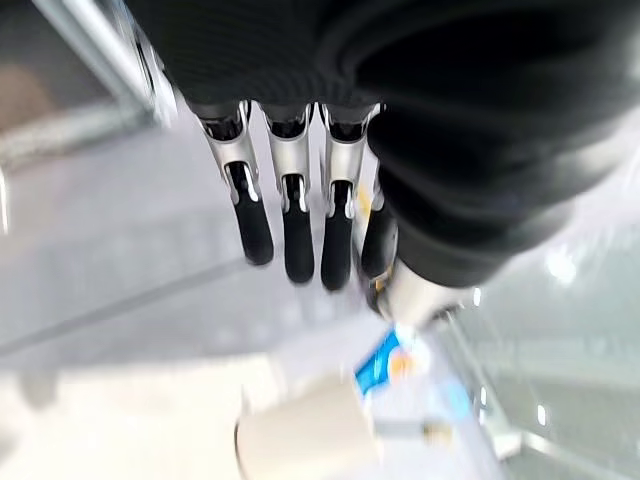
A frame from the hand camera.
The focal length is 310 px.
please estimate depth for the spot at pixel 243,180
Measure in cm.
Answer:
It's 12.5 centimetres away.
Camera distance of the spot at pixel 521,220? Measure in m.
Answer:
It's about 0.062 metres away.
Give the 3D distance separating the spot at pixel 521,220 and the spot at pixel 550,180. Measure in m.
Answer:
Around 0.012 metres, point to point.
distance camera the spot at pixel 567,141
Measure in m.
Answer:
Looks like 0.045 metres.
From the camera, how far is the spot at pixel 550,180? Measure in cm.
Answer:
That's 5.2 centimetres.
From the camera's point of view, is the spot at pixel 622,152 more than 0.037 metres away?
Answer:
Yep.
